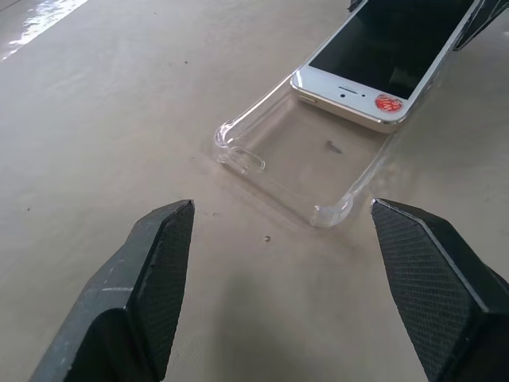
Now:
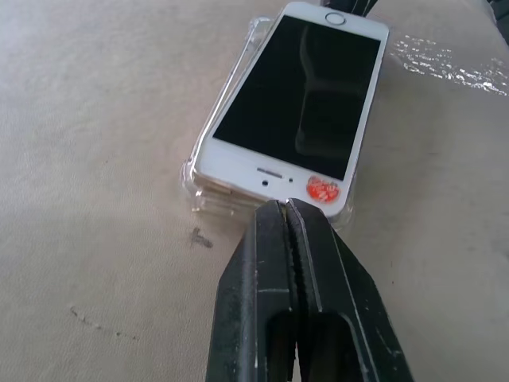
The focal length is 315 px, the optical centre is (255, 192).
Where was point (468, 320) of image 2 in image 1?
out of view
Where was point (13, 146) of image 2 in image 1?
[198, 78]
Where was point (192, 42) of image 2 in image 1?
[319, 15]
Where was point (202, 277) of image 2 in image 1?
[335, 171]
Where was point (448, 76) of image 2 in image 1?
out of view
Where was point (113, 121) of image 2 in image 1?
[263, 67]
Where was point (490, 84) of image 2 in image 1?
out of view
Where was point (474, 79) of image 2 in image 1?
out of view
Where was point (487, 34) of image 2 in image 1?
out of view
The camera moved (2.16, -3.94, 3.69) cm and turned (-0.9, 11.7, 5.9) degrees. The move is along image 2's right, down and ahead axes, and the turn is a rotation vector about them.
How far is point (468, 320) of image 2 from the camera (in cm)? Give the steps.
Match in image 1: out of view, so can't triangulate
Depth ≈ 10.3 cm
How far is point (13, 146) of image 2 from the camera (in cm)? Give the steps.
Match in image 1: (198, 78)
Lens distortion: small
Corrected for the turn = (198, 78) rotated by (0.9, -11.7, -5.9) degrees = (115, 75)
Shift in x = 115 - 13 = 102 px
Pixels from centre = 115 - 255 = -140 px
Depth = (focal length × move right - pixels from centre × move ahead) / shift = (315 × 2.16 - (-140) × 3.69) / 102 = (680.4 - (-516.6)) / 102 = 1197 / 102 = 11.7 cm
